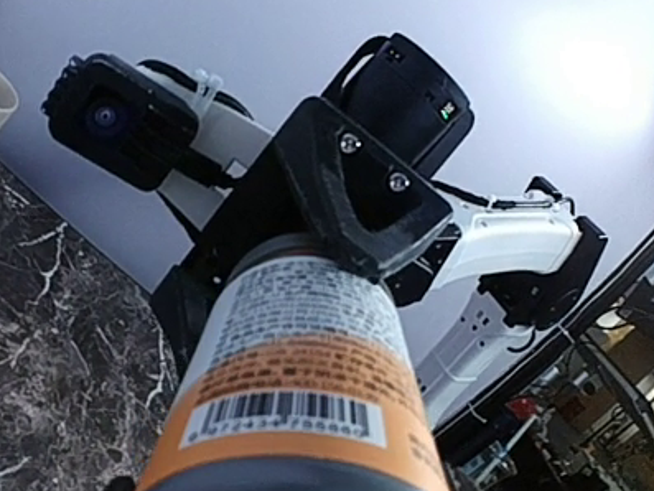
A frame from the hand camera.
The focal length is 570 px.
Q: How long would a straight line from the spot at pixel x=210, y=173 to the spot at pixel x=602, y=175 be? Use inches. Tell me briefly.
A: About 29.8 inches, straight-line.
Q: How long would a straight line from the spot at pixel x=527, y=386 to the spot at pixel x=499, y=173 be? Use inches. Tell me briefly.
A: About 14.8 inches, straight-line.
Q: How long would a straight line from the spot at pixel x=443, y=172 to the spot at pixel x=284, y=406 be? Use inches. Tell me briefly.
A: About 28.6 inches, straight-line.
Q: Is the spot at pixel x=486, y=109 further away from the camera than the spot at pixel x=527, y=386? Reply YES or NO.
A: NO
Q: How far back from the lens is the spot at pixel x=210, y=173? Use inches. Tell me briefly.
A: 8.6 inches.
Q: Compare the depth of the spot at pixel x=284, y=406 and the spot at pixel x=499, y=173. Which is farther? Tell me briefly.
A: The spot at pixel x=499, y=173 is farther.
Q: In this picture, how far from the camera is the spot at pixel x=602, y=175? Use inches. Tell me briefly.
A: Looks like 31.7 inches.
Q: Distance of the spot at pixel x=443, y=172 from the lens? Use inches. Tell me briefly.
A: It's 30.4 inches away.
